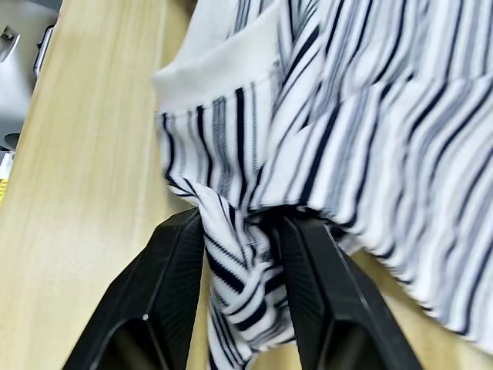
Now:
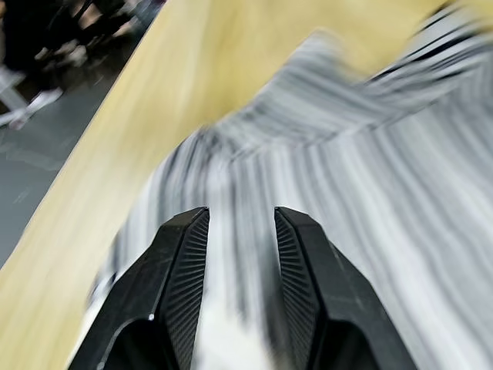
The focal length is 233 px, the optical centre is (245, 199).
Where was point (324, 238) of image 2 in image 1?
on the gripper
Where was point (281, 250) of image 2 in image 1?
on the gripper
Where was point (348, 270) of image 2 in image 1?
on the gripper
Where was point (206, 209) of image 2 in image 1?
on the gripper
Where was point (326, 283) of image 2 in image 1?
on the gripper
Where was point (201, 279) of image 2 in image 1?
on the gripper
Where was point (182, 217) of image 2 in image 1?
on the gripper
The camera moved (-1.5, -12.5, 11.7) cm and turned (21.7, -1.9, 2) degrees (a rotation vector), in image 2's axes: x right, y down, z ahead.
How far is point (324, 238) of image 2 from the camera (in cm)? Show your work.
Match in image 1: it moves with the camera, so can't triangulate
Depth by eye ≈ 7.0 cm
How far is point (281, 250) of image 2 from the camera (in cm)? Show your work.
Match in image 1: it moves with the camera, so can't triangulate
Depth by eye ≈ 9.1 cm
